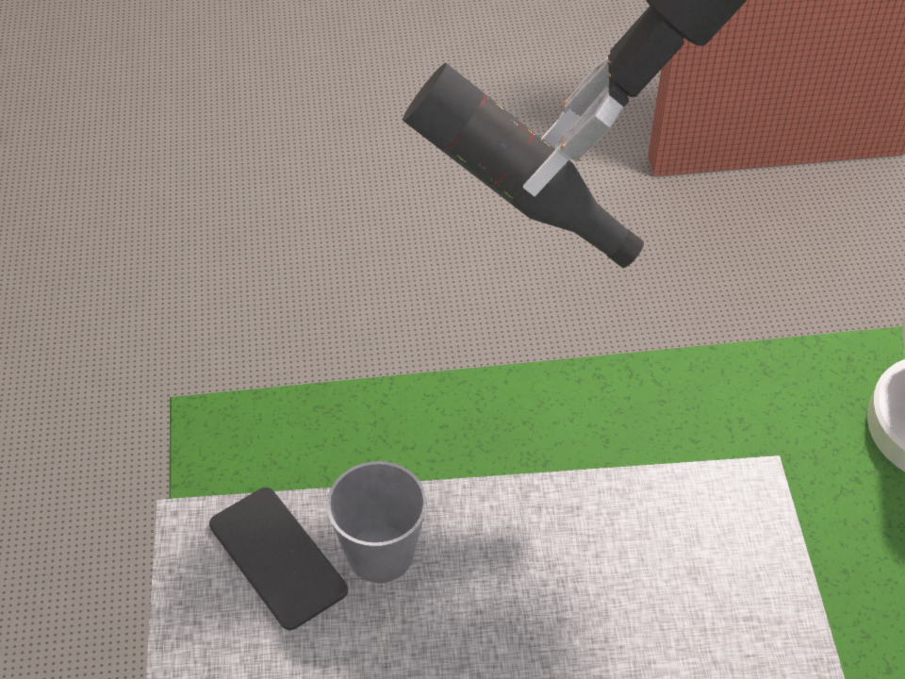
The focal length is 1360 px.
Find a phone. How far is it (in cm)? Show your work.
Pixel: (278, 558)
Opposite edges: (248, 579), (307, 535)
Apparent size = √((307 − 248)² + (579 − 535)²) = 74 px
Real size ≈ 6.7 cm
Distance = focal length × real size ÷ apparent size = 1360 × 6.7 ÷ 74 = 123.1 cm
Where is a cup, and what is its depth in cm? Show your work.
Pixel: (377, 517)
Opposite edges: (357, 575), (387, 462)
Apparent size = √((387 − 357)² + (575 − 462)²) = 117 px
Real size ≈ 10.5 cm
Distance = focal length × real size ÷ apparent size = 1360 × 10.5 ÷ 117 = 122.1 cm
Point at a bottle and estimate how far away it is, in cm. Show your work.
Pixel: (513, 161)
Opposite edges: (420, 89), (636, 256)
Apparent size = √((636 − 420)² + (256 − 89)²) = 273 px
Real size ≈ 23.5 cm
Distance = focal length × real size ÷ apparent size = 1360 × 23.5 ÷ 273 = 117.1 cm
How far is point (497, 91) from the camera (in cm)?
275.7
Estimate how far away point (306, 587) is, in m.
1.22
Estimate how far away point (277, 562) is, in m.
1.23
